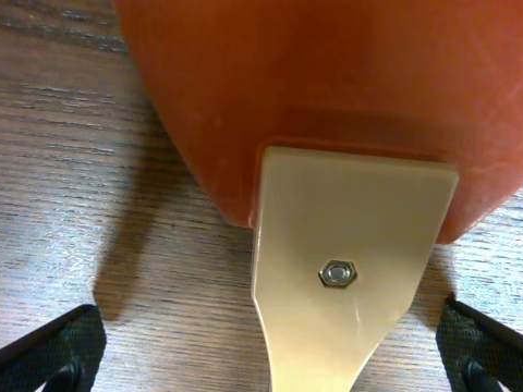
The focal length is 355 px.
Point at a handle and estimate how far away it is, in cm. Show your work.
Location: (343, 285)
Opposite edges: (254, 267), (418, 282)
Size in pixels = √((418 - 254)² + (282 - 267)²) = 165 px
Real size ≈ 3.3 cm
Depth = focal length · real size / size in pixels = 355 · 3.3 / 165 = 7.1 cm
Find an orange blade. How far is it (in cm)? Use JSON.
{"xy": [360, 76], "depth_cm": 5.8}
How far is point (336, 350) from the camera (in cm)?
8.0
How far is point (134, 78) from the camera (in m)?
0.071
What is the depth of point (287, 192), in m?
0.063
